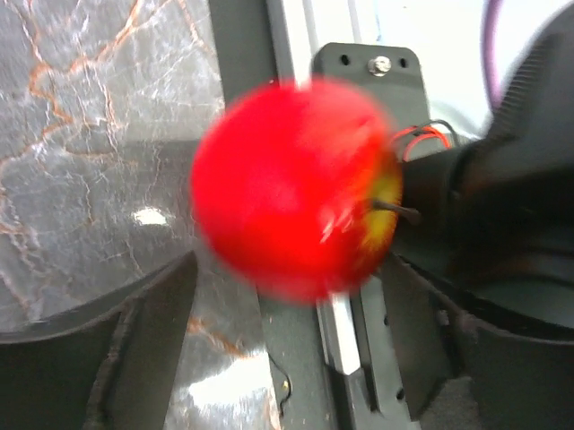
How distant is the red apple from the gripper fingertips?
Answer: 5.5 cm
